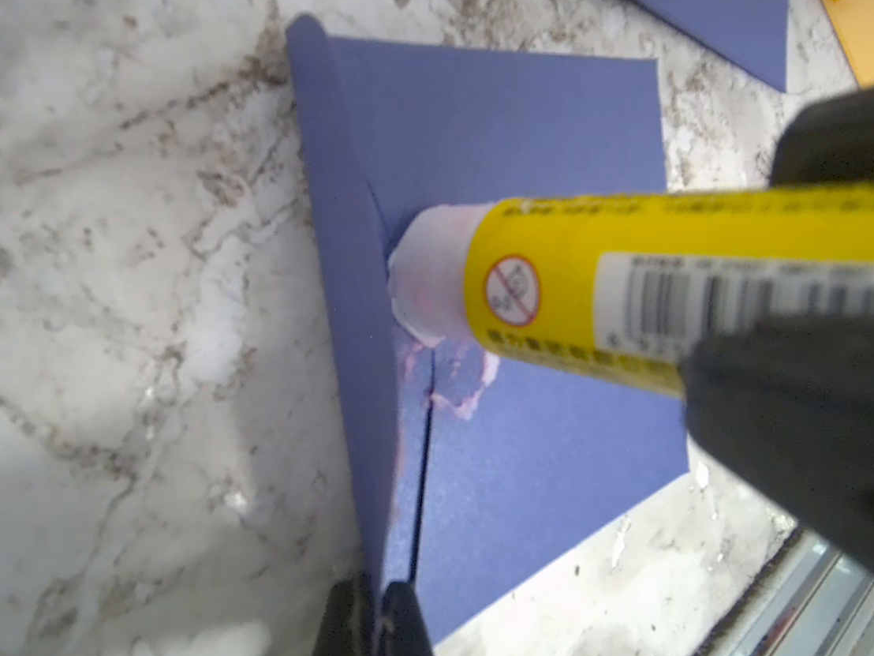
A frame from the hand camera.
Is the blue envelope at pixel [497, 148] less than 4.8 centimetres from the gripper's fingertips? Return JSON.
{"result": false}
